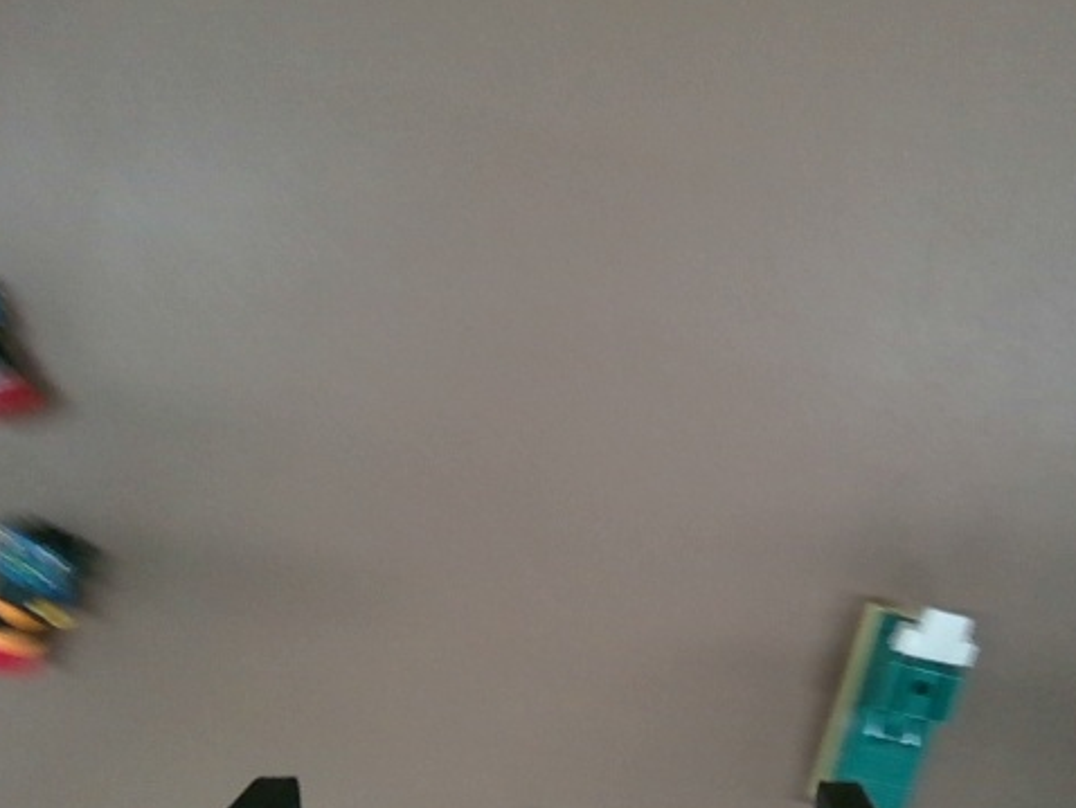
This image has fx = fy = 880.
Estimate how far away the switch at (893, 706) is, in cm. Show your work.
Actual size ≈ 5.8 cm
Opposite edges: (836, 682), (937, 726)
Apparent size = √((937 - 836)² + (726 - 682)²) = 110 px
Depth = focal length × actual size / apparent size = 880 × 5.8 / 110 = 46.4 cm
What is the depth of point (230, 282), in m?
0.453
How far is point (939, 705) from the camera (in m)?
0.462
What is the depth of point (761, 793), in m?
0.511
